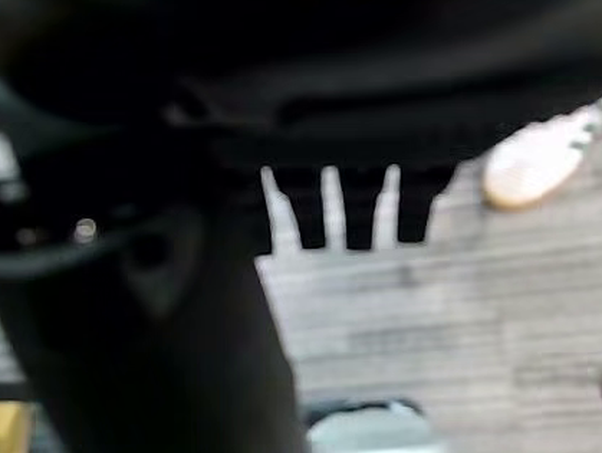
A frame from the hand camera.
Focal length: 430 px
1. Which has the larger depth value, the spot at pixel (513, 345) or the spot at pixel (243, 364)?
The spot at pixel (513, 345).
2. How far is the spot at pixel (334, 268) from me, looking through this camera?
About 60.9 cm.
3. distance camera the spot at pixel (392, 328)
About 55.9 cm.
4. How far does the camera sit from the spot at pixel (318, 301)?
About 60.0 cm.
